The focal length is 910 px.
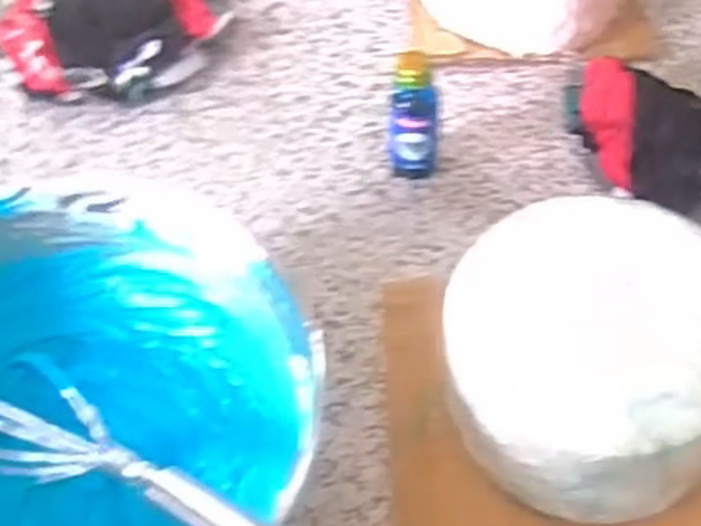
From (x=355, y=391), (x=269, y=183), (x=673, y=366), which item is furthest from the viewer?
(x=269, y=183)

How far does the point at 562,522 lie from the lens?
0.439 meters

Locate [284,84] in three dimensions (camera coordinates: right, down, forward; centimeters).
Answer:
(-4.3, -12.3, 64.6)

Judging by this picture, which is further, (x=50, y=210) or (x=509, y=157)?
(x=509, y=157)

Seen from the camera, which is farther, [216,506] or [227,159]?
[227,159]

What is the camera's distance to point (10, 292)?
0.489m

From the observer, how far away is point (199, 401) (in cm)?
44.9

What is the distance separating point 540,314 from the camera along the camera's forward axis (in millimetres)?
422

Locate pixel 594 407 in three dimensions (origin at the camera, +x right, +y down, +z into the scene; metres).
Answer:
(0.110, 0.065, 0.394)

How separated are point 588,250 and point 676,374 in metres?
0.079

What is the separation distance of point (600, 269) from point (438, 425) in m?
0.120

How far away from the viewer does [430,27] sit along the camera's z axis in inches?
26.30

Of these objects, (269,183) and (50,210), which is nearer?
(50,210)

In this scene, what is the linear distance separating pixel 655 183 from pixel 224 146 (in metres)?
0.281

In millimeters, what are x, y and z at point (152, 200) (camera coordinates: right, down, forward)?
(-94, -30, 461)

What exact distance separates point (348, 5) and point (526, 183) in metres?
0.214

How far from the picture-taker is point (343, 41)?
671mm

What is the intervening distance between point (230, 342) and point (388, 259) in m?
0.123

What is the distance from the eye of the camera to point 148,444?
1.436 ft

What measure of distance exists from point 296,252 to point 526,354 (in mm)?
187

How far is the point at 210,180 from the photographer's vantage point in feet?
1.943

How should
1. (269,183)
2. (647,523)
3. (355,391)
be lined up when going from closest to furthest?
(647,523) → (355,391) → (269,183)

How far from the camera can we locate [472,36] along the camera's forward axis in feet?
2.150
